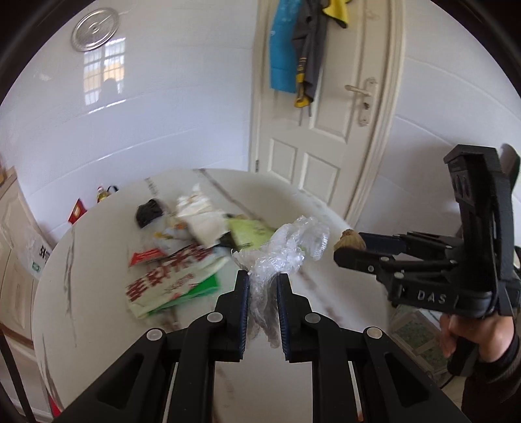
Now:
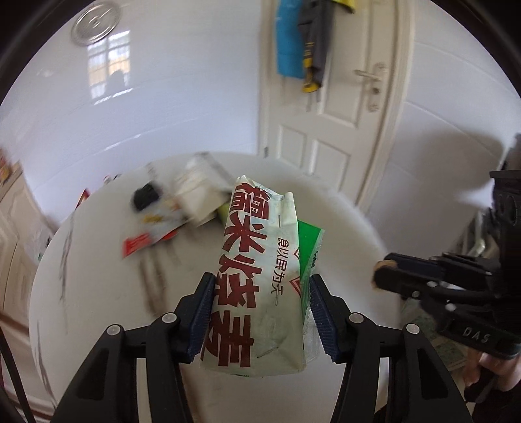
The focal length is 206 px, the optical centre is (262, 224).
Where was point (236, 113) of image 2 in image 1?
[228, 126]
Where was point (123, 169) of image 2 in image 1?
[117, 180]
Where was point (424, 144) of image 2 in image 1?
[412, 157]
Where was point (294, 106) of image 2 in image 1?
[286, 121]
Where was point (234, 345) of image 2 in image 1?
moved
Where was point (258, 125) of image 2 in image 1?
[249, 138]
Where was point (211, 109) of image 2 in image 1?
[204, 122]
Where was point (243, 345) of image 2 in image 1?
moved
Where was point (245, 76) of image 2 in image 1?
[238, 90]
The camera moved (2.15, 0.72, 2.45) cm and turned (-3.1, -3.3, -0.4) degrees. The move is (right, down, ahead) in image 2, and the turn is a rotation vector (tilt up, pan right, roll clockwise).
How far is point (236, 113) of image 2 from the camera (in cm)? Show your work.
Same point in image 1: (228, 126)
Lens distortion: too large to triangulate
Depth ≈ 129.3 cm
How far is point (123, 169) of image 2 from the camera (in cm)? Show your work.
Same point in image 1: (117, 180)
Lens distortion: too large to triangulate
Depth ≈ 102.5 cm
